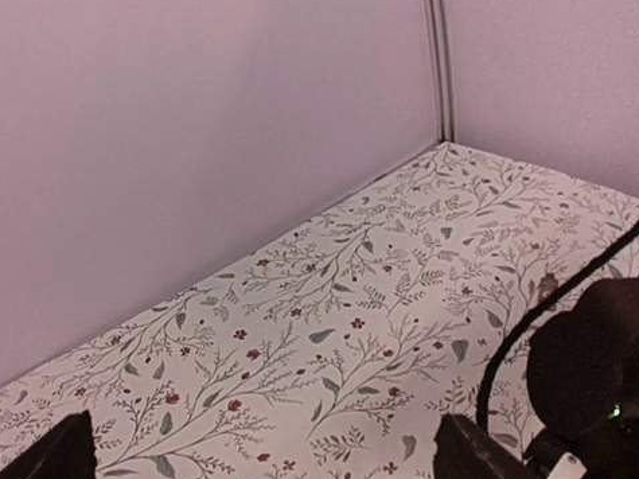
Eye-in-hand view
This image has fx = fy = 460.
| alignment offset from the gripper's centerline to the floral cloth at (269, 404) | 0.2 inches right and 11.2 inches down |
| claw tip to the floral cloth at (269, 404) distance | 15.0 inches |
